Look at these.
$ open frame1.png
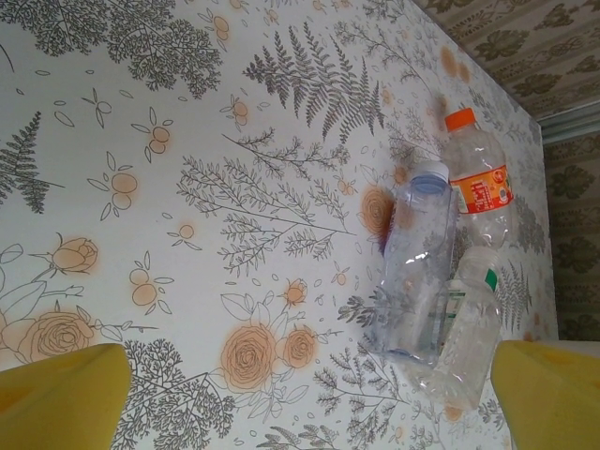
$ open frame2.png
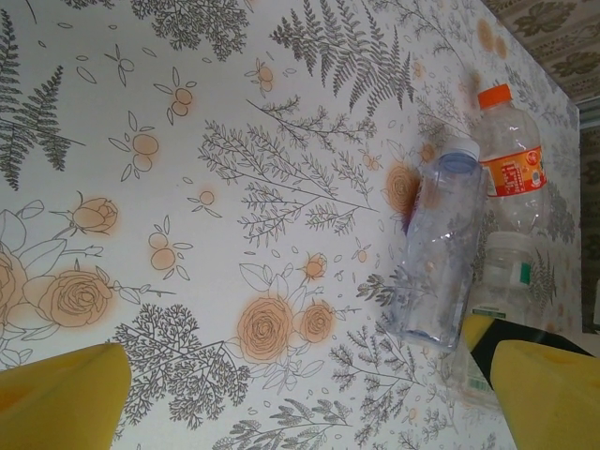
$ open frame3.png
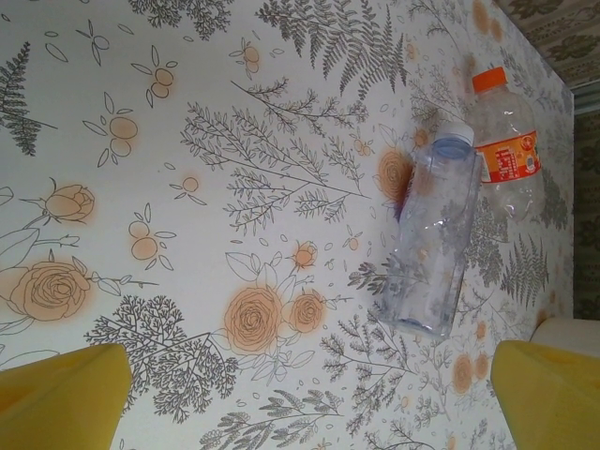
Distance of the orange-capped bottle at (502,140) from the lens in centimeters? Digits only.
37

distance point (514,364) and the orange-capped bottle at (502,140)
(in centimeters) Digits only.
34

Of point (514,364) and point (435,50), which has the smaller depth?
point (514,364)

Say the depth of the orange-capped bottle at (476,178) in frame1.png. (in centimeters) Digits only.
39

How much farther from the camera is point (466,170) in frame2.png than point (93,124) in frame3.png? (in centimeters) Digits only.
13

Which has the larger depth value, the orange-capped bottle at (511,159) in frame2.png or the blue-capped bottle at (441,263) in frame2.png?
orange-capped bottle

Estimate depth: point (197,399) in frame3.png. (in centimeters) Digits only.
20

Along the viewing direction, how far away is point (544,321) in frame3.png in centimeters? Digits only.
50

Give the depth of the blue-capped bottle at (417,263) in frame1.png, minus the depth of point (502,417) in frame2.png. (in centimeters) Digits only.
-9

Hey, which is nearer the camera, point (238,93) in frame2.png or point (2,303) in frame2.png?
point (2,303) in frame2.png

